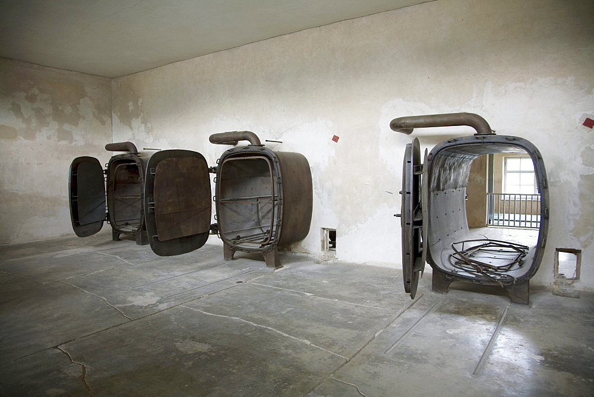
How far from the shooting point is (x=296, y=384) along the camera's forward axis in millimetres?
2104

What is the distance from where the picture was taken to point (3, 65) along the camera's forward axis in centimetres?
639

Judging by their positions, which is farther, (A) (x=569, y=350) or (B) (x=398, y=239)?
(B) (x=398, y=239)

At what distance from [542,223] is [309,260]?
9.07 ft

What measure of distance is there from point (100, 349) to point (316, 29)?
171 inches

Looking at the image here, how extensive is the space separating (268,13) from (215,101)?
6.28 feet

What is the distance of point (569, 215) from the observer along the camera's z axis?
356cm

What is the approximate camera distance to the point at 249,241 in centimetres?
502

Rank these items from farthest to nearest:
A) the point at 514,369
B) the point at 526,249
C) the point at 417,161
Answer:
the point at 526,249
the point at 417,161
the point at 514,369

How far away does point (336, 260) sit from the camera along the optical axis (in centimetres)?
498

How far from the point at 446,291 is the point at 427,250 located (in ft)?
1.52

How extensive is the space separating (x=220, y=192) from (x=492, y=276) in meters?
3.42

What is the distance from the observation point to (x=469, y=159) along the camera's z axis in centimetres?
462

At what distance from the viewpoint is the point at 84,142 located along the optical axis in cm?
738

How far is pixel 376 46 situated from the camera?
14.9 ft

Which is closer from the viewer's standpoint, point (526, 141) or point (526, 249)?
point (526, 141)

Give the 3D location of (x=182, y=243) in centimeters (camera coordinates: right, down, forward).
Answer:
(-139, 55, 463)

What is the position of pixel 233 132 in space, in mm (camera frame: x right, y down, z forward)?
(-885, -910, 5289)

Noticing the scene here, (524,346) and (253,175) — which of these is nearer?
(524,346)

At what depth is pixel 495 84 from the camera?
385 centimetres

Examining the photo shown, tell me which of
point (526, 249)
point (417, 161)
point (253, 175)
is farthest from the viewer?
point (253, 175)

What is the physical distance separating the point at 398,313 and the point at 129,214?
18.0ft

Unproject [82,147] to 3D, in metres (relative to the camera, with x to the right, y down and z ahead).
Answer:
(-4.13, -0.98, 7.36)
